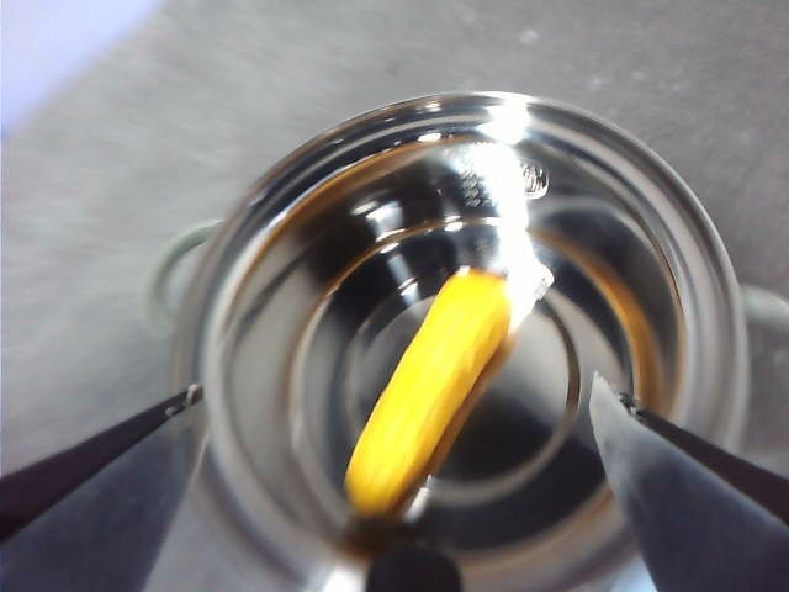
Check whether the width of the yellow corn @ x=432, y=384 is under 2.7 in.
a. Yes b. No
a
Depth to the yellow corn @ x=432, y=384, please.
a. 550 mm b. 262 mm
b
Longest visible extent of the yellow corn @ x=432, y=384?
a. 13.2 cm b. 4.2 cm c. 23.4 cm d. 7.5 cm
a
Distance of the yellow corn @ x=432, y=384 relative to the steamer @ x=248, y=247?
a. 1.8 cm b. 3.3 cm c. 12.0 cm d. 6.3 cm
c
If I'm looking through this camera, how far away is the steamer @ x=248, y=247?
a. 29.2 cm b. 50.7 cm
a
